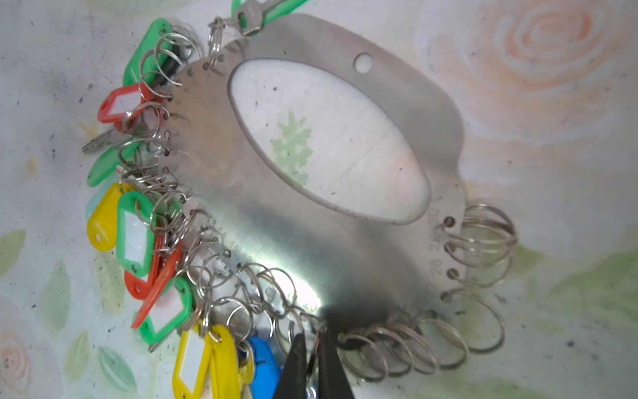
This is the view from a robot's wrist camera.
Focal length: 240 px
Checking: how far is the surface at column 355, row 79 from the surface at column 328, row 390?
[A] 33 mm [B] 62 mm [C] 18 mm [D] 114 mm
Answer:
[D] 114 mm
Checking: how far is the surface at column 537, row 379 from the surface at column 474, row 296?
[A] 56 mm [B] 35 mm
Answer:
[B] 35 mm
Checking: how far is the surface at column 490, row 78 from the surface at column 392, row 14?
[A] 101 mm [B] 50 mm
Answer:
[B] 50 mm
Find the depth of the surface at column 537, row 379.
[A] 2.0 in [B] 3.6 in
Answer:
[B] 3.6 in
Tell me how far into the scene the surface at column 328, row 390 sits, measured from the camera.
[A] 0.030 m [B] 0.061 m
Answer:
[B] 0.061 m
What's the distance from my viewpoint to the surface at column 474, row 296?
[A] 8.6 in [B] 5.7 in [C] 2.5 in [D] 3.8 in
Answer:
[D] 3.8 in
